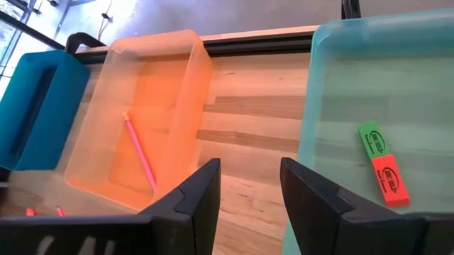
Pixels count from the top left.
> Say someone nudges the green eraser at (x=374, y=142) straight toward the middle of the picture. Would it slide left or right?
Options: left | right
left
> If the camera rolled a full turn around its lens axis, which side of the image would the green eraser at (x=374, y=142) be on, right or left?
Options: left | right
right
